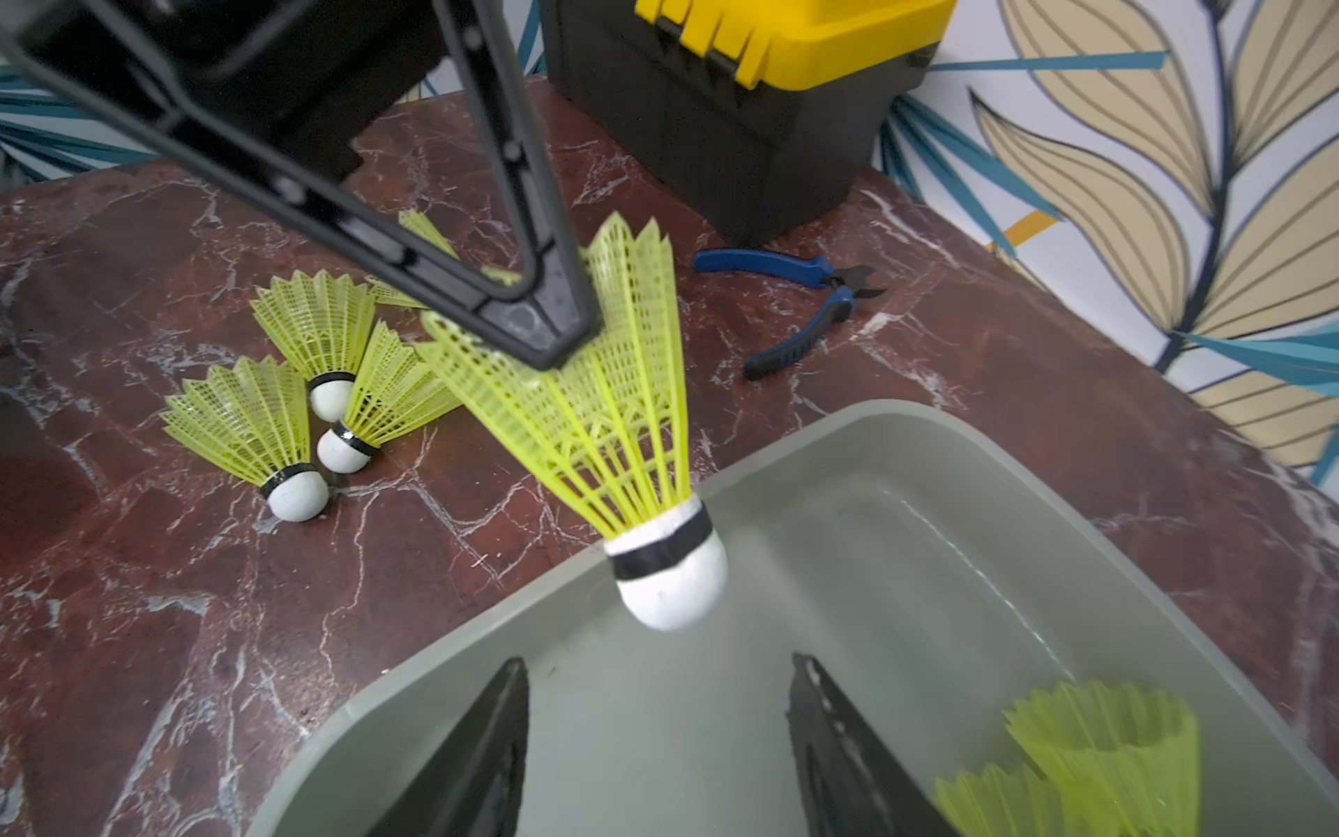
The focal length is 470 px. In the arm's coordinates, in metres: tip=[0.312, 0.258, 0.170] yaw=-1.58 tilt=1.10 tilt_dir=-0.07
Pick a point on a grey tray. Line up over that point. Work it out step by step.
Grey tray: at (913, 565)
Spot straight below the gripper: (620, 738)
Offset right in the picture ≈ 0.160 m
Offset up in the picture ≈ 0.079 m
Picture right, in the arm's axes = (cos(yaw), sin(yaw)) = (cos(-1.58), sin(-1.58)) = (-0.009, -1.000)
Picture up, in the arm's axes = (-sin(yaw), cos(yaw)) = (1.000, -0.009)
Move = offset right × picture right + offset up × picture up = 0.160 × (-0.009, -1.000) + 0.079 × (1.000, -0.009) = (0.078, -0.161) m
Target = tip + move = (0.312, 0.258) + (0.078, -0.161) = (0.390, 0.097) m
Distance to move = √(0.078² + (-0.161)²) = 0.179 m
Already lined up (within 0.02 m)? 0.179 ≥ 0.02, so no
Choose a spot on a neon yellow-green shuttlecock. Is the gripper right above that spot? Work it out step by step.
Neon yellow-green shuttlecock: at (314, 312)
Spot straight below the gripper: (620, 738)
Offset right in the picture ≈ -0.197 m
Offset up in the picture ≈ 0.194 m
Picture right, in the arm's axes = (cos(yaw), sin(yaw)) = (cos(-1.58), sin(-1.58)) = (-0.009, -1.000)
Picture up, in the arm's axes = (-sin(yaw), cos(yaw)) = (1.000, -0.009)
Move = offset right × picture right + offset up × picture up = -0.197 × (-0.009, -1.000) + 0.194 × (1.000, -0.009) = (0.196, 0.195) m
Target = tip + move = (0.312, 0.258) + (0.196, 0.195) = (0.508, 0.453) m
Distance to move = √(0.196² + 0.195²) = 0.276 m
Lined up (within 0.02 m)? 0.276 ≥ 0.02, so no
